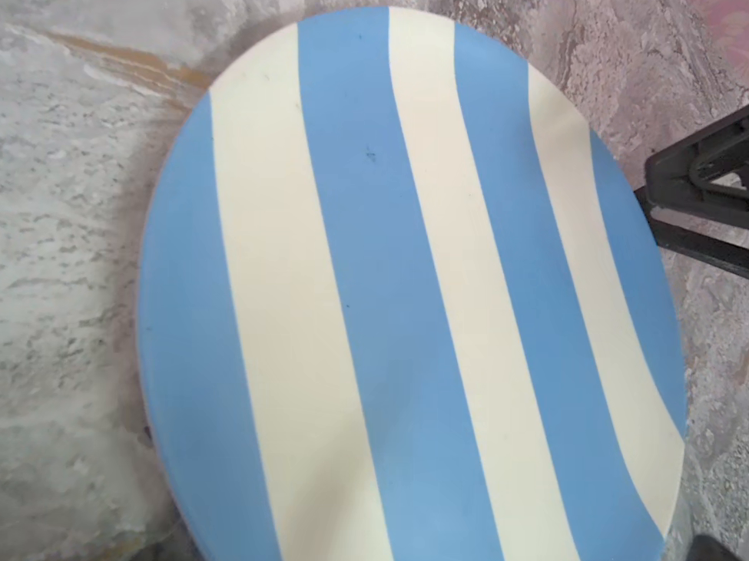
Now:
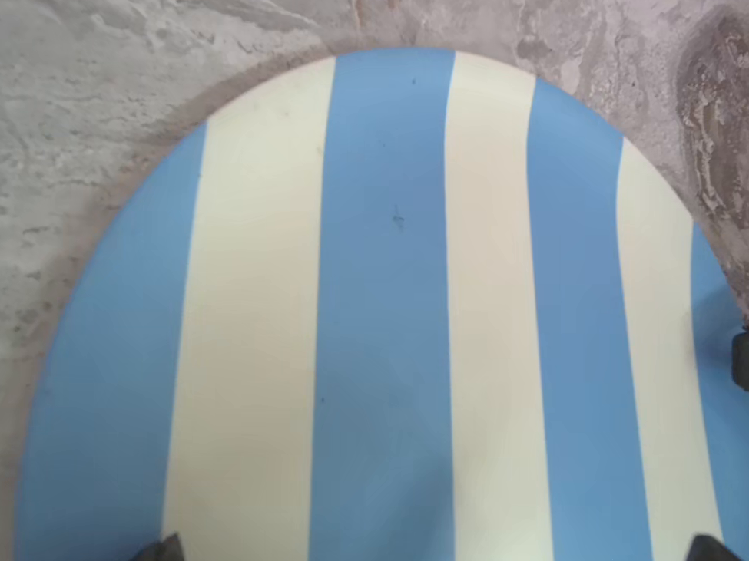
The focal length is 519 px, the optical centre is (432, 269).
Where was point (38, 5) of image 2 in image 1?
out of view
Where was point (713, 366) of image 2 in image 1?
moved
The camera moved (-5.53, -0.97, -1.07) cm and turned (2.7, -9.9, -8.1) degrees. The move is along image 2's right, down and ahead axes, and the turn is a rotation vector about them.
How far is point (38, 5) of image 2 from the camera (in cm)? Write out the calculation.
Match in image 1: out of view, so can't triangulate
Depth ≈ 11.7 cm
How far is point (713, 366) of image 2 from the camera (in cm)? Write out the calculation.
Match in image 1: it moved, so can't triangulate
Depth ≈ 17.8 cm
